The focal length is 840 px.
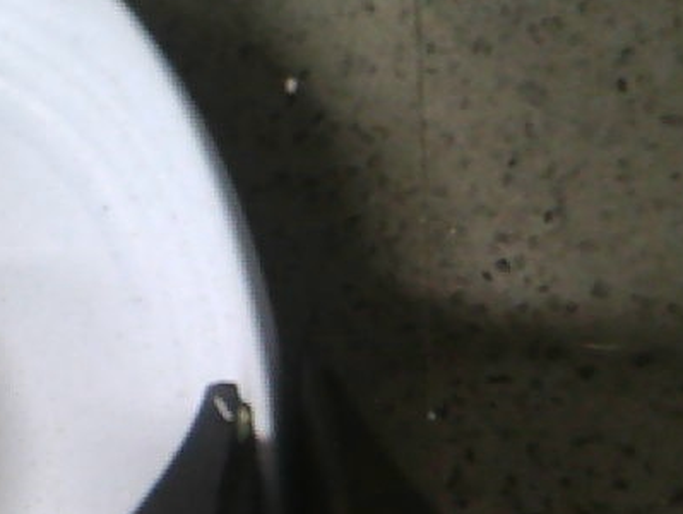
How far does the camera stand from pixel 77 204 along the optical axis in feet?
0.491

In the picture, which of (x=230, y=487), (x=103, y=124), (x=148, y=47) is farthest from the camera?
(x=103, y=124)

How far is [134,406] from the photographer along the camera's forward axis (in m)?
0.142

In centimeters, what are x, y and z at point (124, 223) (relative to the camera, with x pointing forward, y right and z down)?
(14.4, -3.8, -0.6)

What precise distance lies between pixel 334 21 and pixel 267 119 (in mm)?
20

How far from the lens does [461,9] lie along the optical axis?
13.5 centimetres

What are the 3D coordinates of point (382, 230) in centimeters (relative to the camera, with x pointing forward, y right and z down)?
(13.7, 0.7, -0.4)

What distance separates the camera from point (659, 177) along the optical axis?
0.403 ft

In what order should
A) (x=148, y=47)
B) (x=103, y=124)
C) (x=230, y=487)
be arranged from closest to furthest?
(x=230, y=487) < (x=148, y=47) < (x=103, y=124)

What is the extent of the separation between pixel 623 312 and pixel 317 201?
0.050 metres

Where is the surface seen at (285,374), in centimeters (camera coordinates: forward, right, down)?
(14.2, -0.9, 2.0)

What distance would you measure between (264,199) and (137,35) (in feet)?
0.120

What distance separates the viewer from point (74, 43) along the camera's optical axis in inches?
5.57

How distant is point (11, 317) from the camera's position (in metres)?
0.155

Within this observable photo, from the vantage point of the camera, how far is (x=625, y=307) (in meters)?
0.124

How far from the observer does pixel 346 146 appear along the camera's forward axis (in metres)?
0.140

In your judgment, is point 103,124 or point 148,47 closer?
point 148,47

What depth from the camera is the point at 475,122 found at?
13.3cm

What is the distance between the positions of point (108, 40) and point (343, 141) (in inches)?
1.66

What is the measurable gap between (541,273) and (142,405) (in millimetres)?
68

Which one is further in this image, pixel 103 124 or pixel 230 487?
pixel 103 124

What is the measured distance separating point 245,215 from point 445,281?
0.122 feet
